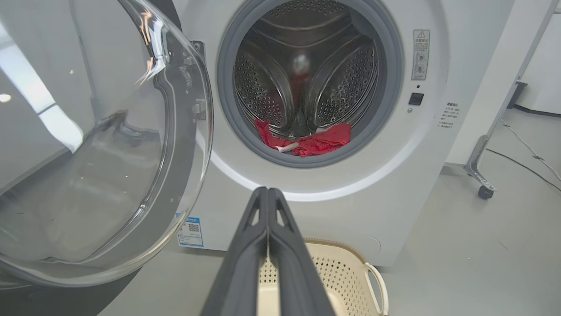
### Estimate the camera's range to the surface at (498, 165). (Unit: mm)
It's about 1356 mm away.

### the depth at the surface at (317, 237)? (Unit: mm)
The depth is 581 mm.

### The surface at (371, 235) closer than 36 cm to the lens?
No.

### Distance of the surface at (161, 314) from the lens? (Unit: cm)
48.5 cm or so.

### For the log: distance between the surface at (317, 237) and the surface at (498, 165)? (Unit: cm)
That's roughly 139.9 cm.

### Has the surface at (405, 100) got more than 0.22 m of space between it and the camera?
Yes.

